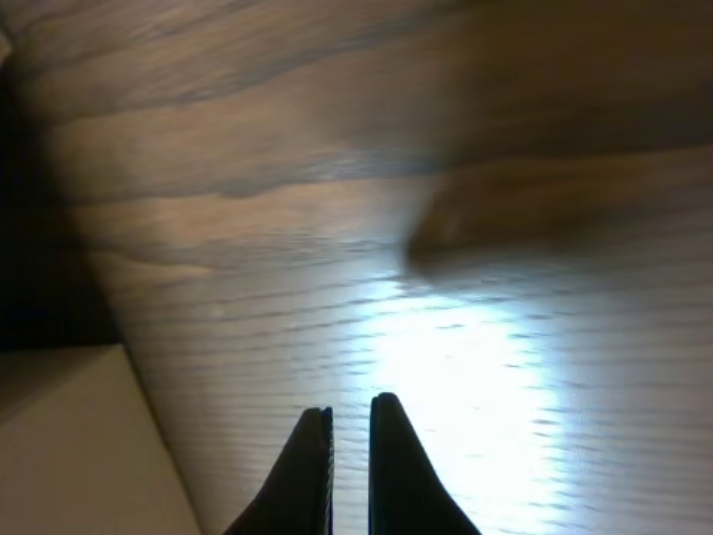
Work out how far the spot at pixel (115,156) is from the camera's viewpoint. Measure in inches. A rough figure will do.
about 5 inches
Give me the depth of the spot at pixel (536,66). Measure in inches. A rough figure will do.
about 4 inches
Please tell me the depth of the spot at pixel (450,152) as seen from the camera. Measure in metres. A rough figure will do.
about 0.11 metres
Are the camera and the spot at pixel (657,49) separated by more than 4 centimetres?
yes
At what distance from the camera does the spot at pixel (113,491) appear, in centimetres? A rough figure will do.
about 15 centimetres
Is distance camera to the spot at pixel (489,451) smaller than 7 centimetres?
no
